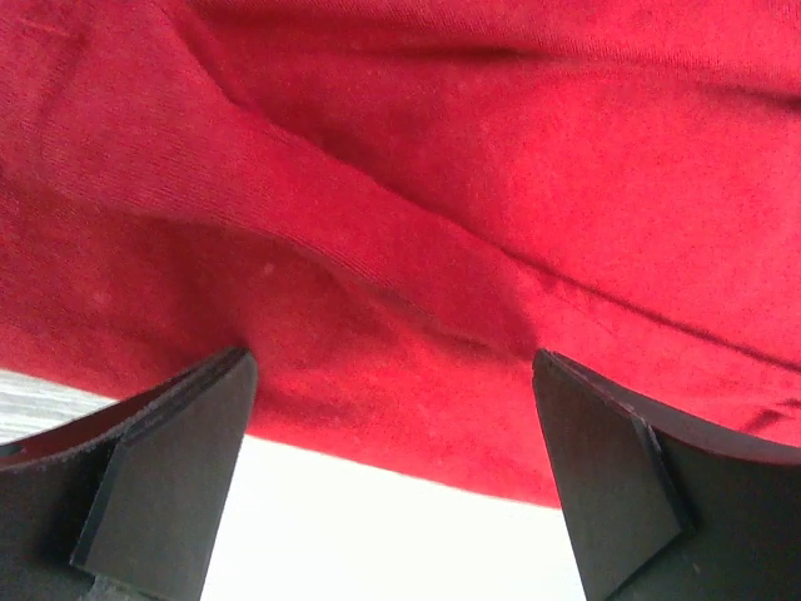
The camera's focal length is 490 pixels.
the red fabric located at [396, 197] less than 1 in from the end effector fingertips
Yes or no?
No.
